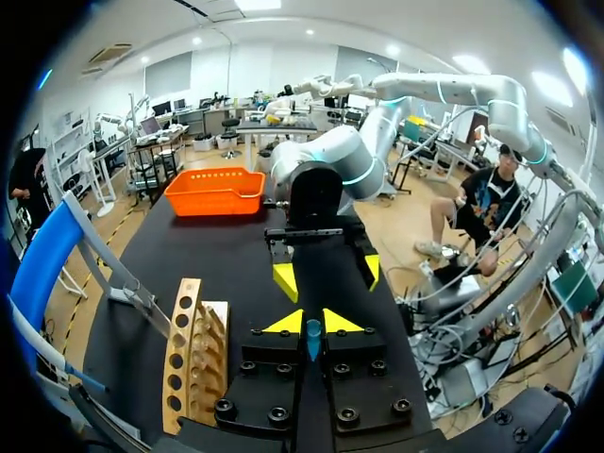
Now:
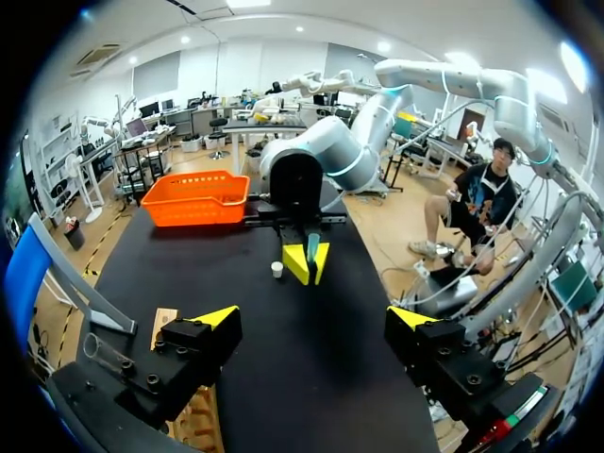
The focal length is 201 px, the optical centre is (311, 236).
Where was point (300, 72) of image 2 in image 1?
[311, 75]
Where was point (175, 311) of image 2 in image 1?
[198, 280]
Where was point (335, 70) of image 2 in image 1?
[345, 73]
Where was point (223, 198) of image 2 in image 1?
[240, 191]
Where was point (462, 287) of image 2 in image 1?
[465, 286]
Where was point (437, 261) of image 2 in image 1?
[442, 262]
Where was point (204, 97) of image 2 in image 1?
[216, 98]
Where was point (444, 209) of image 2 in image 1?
[449, 212]
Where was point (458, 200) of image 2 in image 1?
[464, 204]
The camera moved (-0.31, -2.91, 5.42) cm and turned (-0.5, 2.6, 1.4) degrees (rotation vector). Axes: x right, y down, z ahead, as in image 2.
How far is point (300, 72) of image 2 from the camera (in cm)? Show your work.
Same point in image 1: (311, 75)
Lens distortion: too large to triangulate
Depth by eye: about 358.8 cm
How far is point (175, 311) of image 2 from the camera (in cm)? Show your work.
Same point in image 1: (198, 280)
Lens distortion: too large to triangulate
Depth by eye: about 21.0 cm
